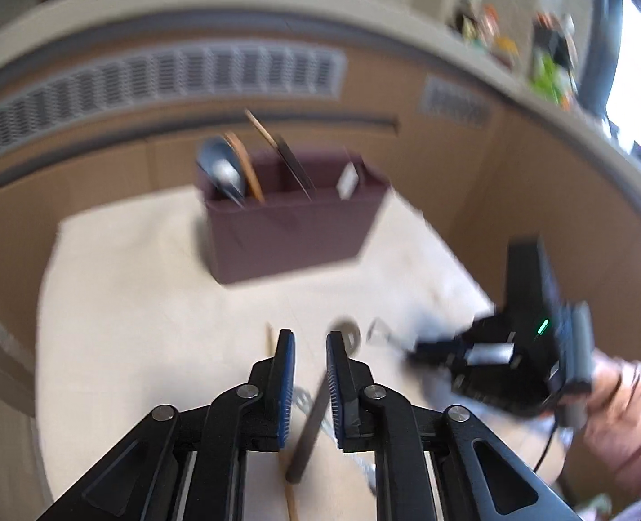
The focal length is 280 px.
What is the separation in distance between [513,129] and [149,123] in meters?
0.85

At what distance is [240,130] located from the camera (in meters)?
0.36

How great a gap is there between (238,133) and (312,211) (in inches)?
8.69

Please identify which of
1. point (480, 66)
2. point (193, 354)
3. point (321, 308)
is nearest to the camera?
point (193, 354)

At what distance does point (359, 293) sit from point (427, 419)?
0.24 m

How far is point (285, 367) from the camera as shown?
89 millimetres

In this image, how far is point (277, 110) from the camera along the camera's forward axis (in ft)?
1.20

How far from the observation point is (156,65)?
0.23m

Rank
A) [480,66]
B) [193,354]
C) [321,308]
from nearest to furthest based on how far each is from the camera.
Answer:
1. [193,354]
2. [321,308]
3. [480,66]

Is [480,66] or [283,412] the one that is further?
[480,66]

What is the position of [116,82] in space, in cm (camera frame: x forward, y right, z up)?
(21.8, -25.0, 22.5)

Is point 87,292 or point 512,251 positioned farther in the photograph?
point 87,292

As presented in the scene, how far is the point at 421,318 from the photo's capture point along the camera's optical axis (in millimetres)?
292

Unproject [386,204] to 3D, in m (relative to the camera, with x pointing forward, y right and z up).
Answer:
(0.438, 0.108, 0.091)

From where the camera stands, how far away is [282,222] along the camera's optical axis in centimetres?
23.7

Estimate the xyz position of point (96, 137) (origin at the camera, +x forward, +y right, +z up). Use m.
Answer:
(0.253, -0.297, 0.168)

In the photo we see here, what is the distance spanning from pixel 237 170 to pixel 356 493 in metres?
0.30

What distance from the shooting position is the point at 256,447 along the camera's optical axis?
6.4 cm

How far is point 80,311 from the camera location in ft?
0.68

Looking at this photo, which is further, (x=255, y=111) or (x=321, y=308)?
(x=255, y=111)

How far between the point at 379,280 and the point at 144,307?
26.2 cm

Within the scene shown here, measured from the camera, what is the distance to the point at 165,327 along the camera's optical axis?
0.23 meters

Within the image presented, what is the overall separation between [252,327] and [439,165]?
594 mm
